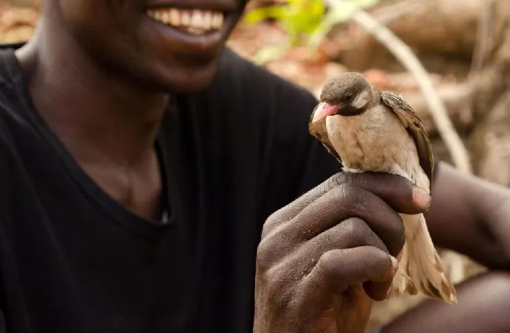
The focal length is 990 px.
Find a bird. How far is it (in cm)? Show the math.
Position in the image: (391, 151)
Endpoints: (345, 72), (446, 302)
Apparent span = √((446 - 345)² + (302 - 72)²) = 251 px
True span ≈ 15.5 cm
Depth = focal length × true span / apparent span = 990 × 15.5 / 251 = 61.1 cm
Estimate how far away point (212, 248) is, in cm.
79.4
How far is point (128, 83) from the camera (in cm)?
73.5
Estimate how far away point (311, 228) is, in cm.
60.4
